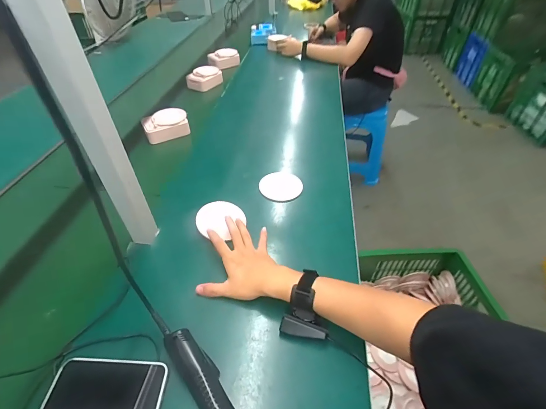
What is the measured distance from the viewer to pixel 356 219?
155.4 cm

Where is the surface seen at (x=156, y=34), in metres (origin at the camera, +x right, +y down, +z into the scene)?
(-0.637, -0.934, 1.564)

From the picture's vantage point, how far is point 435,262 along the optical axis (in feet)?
3.161

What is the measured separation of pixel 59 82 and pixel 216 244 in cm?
32.4

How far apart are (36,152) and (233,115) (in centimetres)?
67.3

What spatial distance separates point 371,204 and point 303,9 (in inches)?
52.91

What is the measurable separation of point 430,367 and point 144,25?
185.1cm

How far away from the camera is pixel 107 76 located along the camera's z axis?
1.456 metres

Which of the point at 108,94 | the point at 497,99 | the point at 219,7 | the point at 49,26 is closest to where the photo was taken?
the point at 49,26

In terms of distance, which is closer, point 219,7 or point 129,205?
point 129,205

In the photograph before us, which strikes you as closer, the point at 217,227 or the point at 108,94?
the point at 217,227

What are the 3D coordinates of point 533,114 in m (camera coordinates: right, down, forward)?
(1.570, -0.546, 1.789)

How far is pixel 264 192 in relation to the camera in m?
0.656

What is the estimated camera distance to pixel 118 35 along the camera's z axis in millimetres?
1432

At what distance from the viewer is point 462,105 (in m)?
2.057

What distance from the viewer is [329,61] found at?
1.191 m

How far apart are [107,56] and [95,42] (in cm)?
7.2

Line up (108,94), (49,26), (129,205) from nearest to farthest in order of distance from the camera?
1. (49,26)
2. (129,205)
3. (108,94)

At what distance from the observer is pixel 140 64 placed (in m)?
1.562

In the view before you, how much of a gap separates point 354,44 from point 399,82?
1.508 ft

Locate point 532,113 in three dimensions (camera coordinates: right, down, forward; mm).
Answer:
(1575, -552, 1802)

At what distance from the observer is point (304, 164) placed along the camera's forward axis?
1562mm

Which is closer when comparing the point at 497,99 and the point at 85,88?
the point at 85,88
